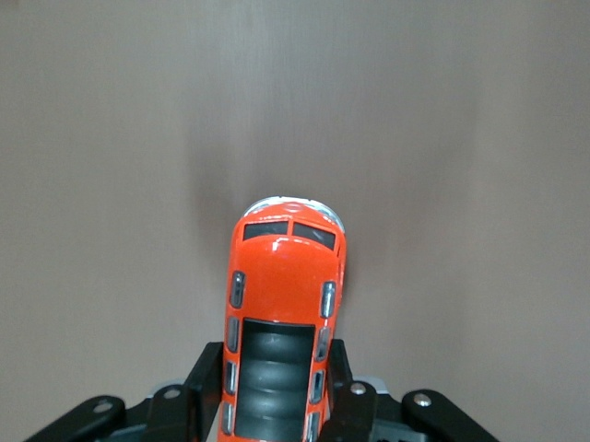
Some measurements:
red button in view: No
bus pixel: x=288, y=267
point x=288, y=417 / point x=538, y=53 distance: 19.6 centimetres
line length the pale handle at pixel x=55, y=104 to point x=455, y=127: Not in this picture
